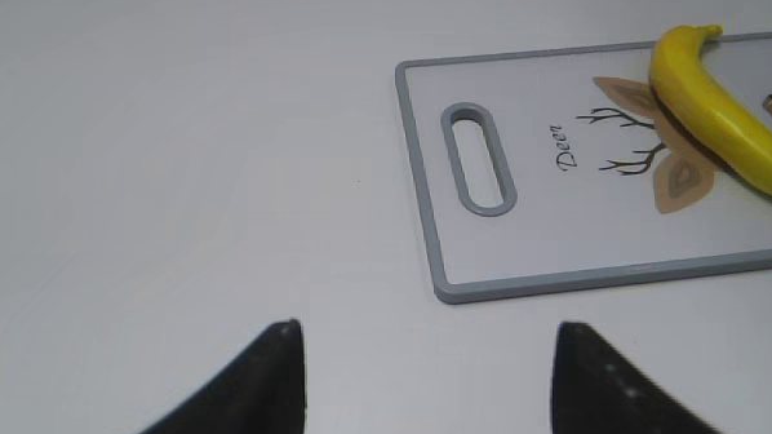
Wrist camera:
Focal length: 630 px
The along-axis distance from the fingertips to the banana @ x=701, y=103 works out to 34.2 cm.
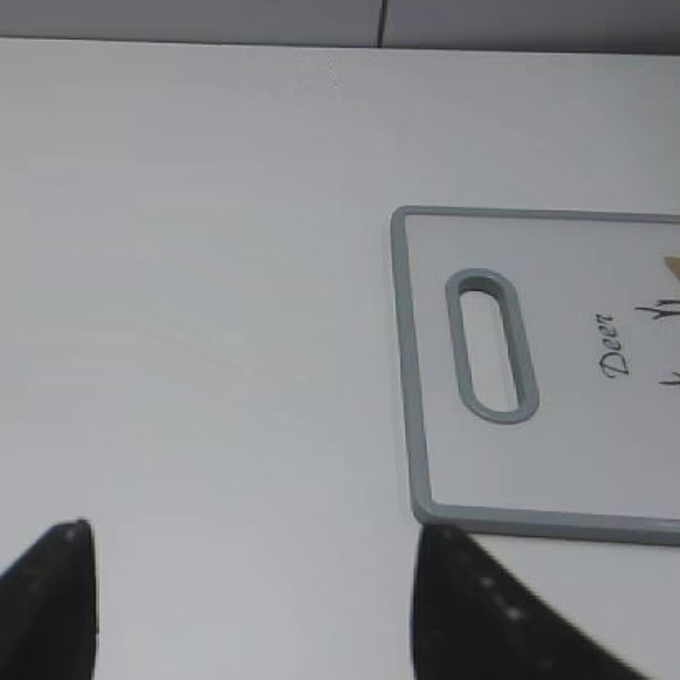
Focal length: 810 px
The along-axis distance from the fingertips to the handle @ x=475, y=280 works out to 36.2 cm.
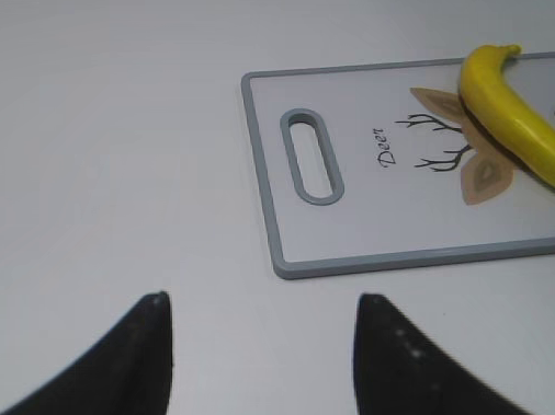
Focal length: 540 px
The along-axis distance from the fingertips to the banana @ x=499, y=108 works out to 34.3 cm.
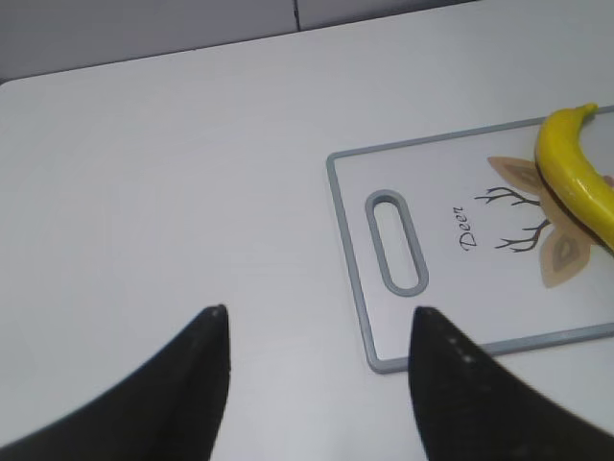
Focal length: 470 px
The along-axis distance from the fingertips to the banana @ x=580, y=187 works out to 28.8 cm.
